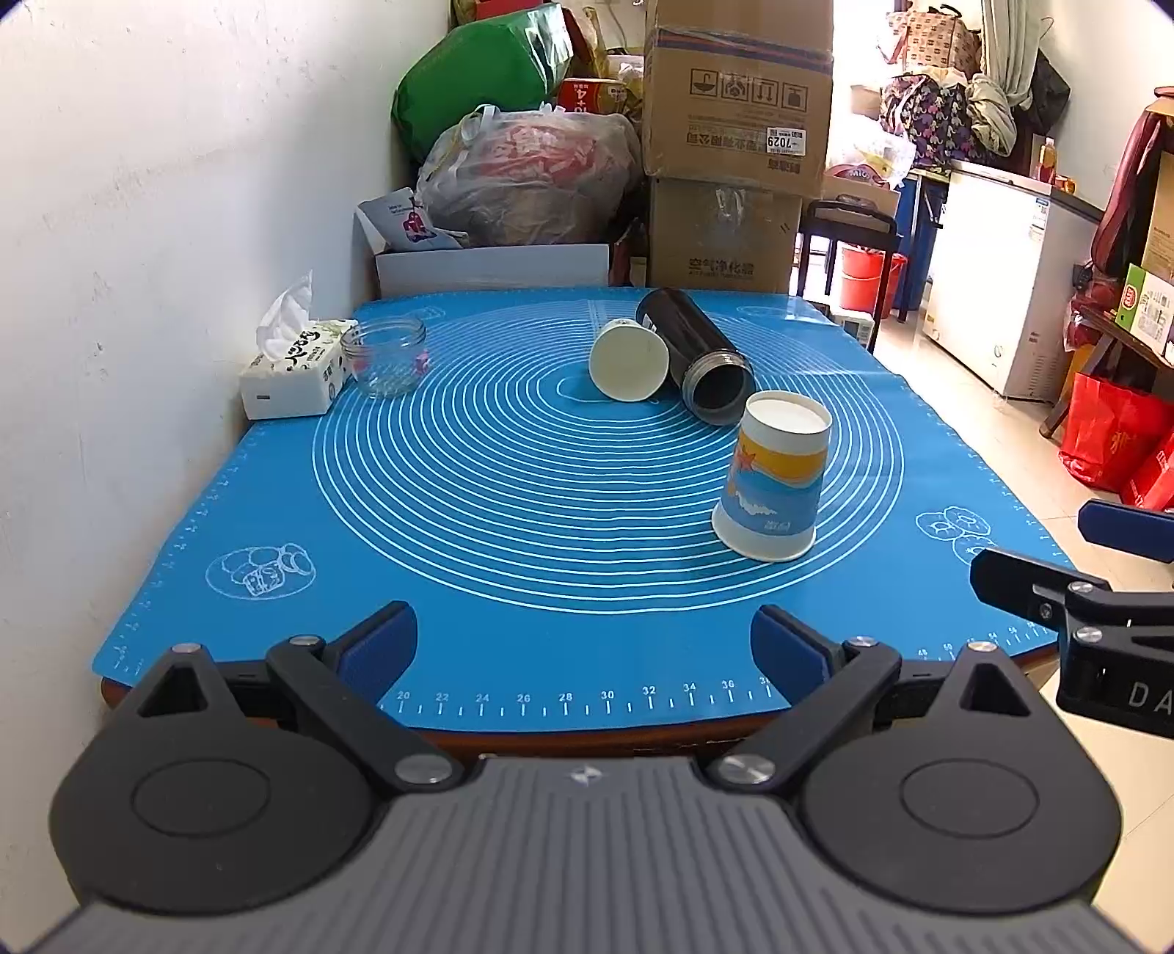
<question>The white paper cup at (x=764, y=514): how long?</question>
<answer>3.9 in</answer>
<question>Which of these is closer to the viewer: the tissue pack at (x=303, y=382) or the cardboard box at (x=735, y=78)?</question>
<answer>The tissue pack</answer>
